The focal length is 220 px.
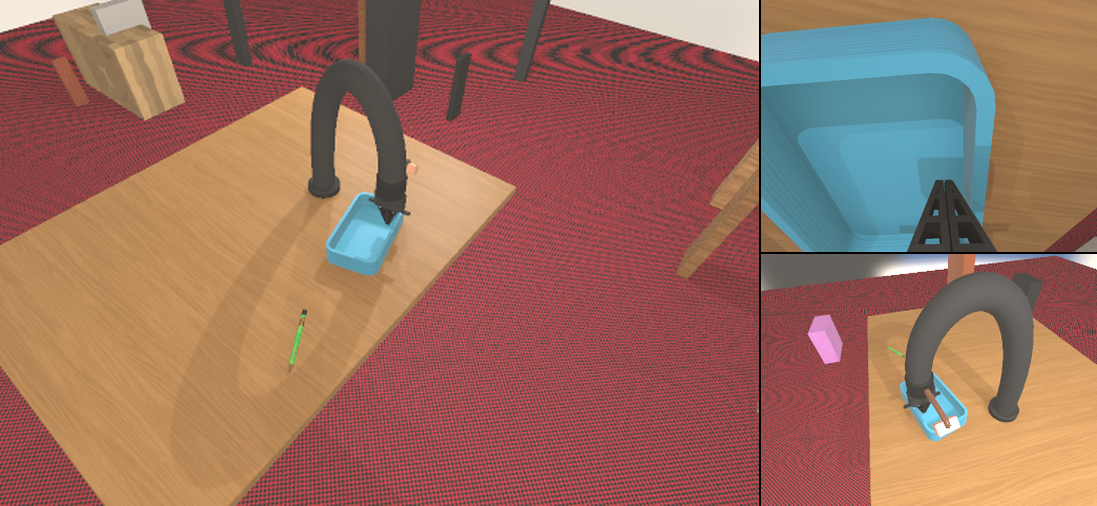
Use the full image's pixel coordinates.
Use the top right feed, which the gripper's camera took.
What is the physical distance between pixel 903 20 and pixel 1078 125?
134 millimetres

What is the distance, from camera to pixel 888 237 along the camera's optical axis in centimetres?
24.4

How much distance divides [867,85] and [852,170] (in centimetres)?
8.1

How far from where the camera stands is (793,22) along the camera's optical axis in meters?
0.12

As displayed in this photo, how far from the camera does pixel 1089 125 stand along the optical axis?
15.4 cm

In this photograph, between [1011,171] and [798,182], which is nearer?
[798,182]

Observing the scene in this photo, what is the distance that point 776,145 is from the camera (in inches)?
5.57

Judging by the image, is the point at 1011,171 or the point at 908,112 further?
the point at 1011,171

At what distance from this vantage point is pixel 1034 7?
4.32 inches

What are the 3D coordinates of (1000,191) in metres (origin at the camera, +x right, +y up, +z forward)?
(0.064, -0.060, 0.202)

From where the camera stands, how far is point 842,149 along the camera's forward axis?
0.17m

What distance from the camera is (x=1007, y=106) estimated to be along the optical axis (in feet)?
0.48

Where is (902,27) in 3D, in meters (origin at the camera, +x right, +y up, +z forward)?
(-0.012, 0.045, 0.103)

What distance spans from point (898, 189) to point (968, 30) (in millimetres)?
140

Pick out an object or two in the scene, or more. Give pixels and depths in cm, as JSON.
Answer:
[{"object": "tray", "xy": [859, 135], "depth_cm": 15.8}]

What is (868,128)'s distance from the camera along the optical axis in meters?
0.15

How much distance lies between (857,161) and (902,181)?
0.04 metres
